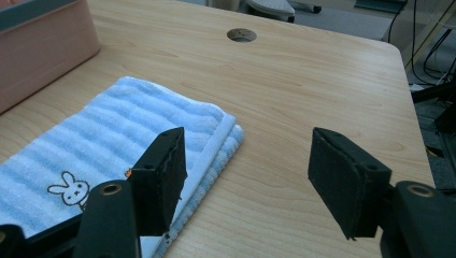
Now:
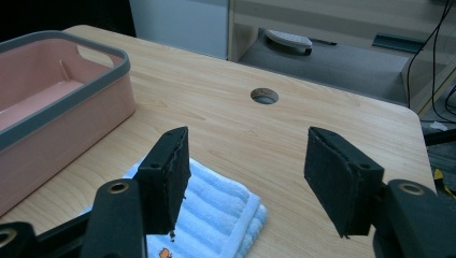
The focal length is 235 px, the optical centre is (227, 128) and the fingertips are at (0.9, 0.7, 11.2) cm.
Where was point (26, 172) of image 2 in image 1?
out of view
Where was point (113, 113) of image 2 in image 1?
[72, 47]
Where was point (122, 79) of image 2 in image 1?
[78, 4]
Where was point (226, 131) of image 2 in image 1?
[200, 66]
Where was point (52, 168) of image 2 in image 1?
[0, 101]
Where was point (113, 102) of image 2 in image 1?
[71, 33]
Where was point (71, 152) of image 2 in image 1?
[23, 85]
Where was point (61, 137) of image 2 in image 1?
[7, 63]
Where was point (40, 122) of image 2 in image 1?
out of view
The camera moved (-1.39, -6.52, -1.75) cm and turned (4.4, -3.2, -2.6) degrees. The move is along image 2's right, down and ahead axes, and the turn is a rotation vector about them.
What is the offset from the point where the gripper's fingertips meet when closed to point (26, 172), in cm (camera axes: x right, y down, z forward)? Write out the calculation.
Same point in image 1: out of view, so can't triangulate
Estimated depth ≈ 24.3 cm
Right of the camera ≈ -21.1 cm
Down from the camera ≈ 4.6 cm
Offset = (right, down, depth) - fingertips = (-21.1, 4.6, 24.3) - (0.9, 0.7, 11.2) = (-22.0, 3.9, 13.1) cm
Would the fingertips close on that exact spot? no
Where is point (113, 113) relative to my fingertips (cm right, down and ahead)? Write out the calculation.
Same point in image 1: (72, 47)
Lens distortion: small
Corrected for the turn = (72, 47) rotated by (-4.4, 3.2, 2.6) degrees = (97, 63)
Disparity in y = 63 - 113 = -50 px
Pixels from centre = 63 - 128 = -65 px
Depth = (focal length * move down - pixels from centre * move ahead) / disparity = (235 * (-6.52) - (-65) * (-1.75)) / (-50) = (-1532.2 - 113.75) / (-50) = -1645.95 / (-50) = 32.9 cm
Right of the camera ≈ -16.1 cm
Down from the camera ≈ -2.2 cm
Offset = (right, down, depth) - fingertips = (-16.1, -2.2, 32.9) - (0.9, 0.7, 11.2) = (-17.0, -2.9, 21.7) cm
Would the fingertips close on that exact spot? no
